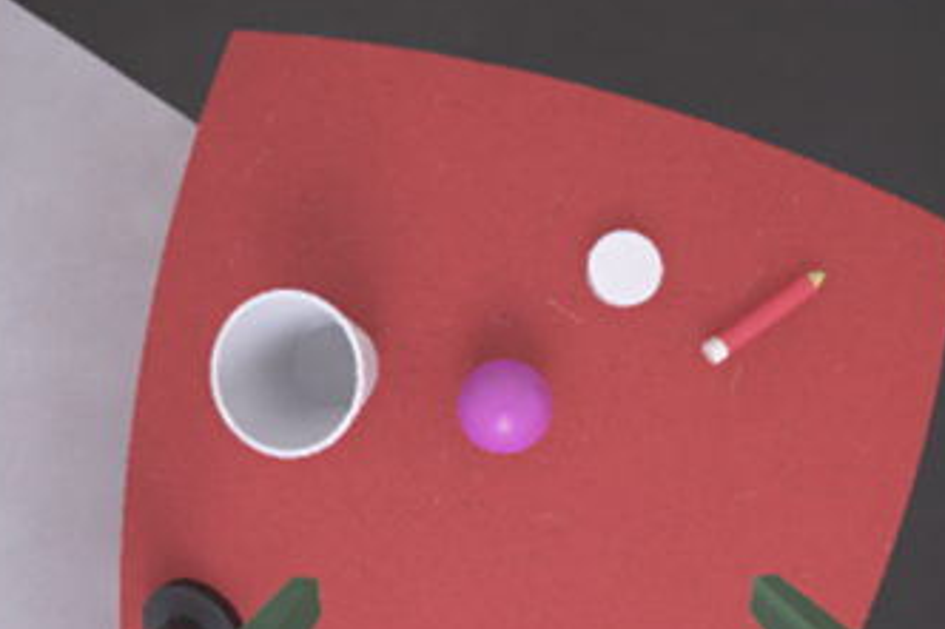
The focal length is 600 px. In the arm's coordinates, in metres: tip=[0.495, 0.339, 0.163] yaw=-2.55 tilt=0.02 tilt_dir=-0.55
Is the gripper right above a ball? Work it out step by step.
Ball: at (505, 405)
Spot straight below the gripper: (520, 447)
Error right in the picture ≈ -0.010 m
Error up in the picture ≈ 0.027 m
Picture right, in the arm's axes = (cos(yaw), sin(yaw)) = (cos(-2.55), sin(-2.55)) = (-0.830, -0.558)
Picture up, in the arm's axes = (-sin(yaw), cos(yaw)) = (0.558, -0.830)
Move = error right × picture right + error up × picture up = -0.010 × (-0.830, -0.558) + 0.027 × (0.558, -0.830) = (0.023, -0.017) m
New position = tip + move = (0.495, 0.339) + (0.023, -0.017) = (0.518, 0.322) m
Distance to move = √(0.023² + (-0.017)²) = 0.029 m
Lined up (within 0.02 m)? 0.029 ≥ 0.02, so no
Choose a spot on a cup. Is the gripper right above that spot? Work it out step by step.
Cup: at (291, 374)
Spot straight below the gripper: (520, 447)
Error right in the picture ≈ -0.153 m
Error up in the picture ≈ 0.040 m
Picture right, in the arm's axes = (cos(yaw), sin(yaw)) = (cos(-2.55), sin(-2.55)) = (-0.830, -0.558)
Picture up, in the arm's axes = (-sin(yaw), cos(yaw)) = (0.558, -0.830)
Move = error right × picture right + error up × picture up = -0.153 × (-0.830, -0.558) + 0.040 × (0.558, -0.830) = (0.149, 0.052) m
New position = tip + move = (0.495, 0.339) + (0.149, 0.052) = (0.644, 0.391) m
Distance to move = √(0.149² + 0.052²) = 0.158 m
Lined up (within 0.02 m)? 0.158 ≥ 0.02, so no
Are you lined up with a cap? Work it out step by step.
Cap: at (624, 268)
Spot straight below the gripper: (520, 447)
Error right in the picture ≈ 0.066 m
Error up in the picture ≈ 0.110 m
Picture right, in the arm's axes = (cos(yaw), sin(yaw)) = (cos(-2.55), sin(-2.55)) = (-0.830, -0.558)
Picture up, in the arm's axes = (-sin(yaw), cos(yaw)) = (0.558, -0.830)
Move = error right × picture right + error up × picture up = 0.066 × (-0.830, -0.558) + 0.110 × (0.558, -0.830) = (0.007, -0.128) m
New position = tip + move = (0.495, 0.339) + (0.007, -0.128) = (0.502, 0.211) m
Distance to move = √(0.007² + (-0.128)²) = 0.128 m
Lined up (within 0.02 m)? 0.128 ≥ 0.02, so no
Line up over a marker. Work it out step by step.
Marker: at (761, 317)
Spot straight below the gripper: (520, 447)
Error right in the picture ≈ 0.162 m
Error up in the picture ≈ 0.082 m
Picture right, in the arm's axes = (cos(yaw), sin(yaw)) = (cos(-2.55), sin(-2.55)) = (-0.830, -0.558)
Picture up, in the arm's axes = (-sin(yaw), cos(yaw)) = (0.558, -0.830)
Move = error right × picture right + error up × picture up = 0.162 × (-0.830, -0.558) + 0.082 × (0.558, -0.830) = (-0.089, -0.158) m
New position = tip + move = (0.495, 0.339) + (-0.089, -0.158) = (0.406, 0.181) m
Distance to move = √((-0.089)² + (-0.158)²) = 0.181 m
Lined up before the move (within 0.02 m)? 0.181 ≥ 0.02, so no
